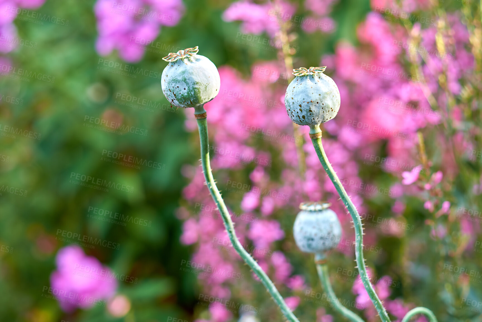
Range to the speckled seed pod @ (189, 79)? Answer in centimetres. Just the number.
41.7
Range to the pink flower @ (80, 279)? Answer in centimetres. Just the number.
77.9
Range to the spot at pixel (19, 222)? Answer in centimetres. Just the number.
88.8
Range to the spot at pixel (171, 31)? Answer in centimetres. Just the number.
90.5
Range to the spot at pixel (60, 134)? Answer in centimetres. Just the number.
83.6
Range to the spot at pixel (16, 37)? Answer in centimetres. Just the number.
86.3
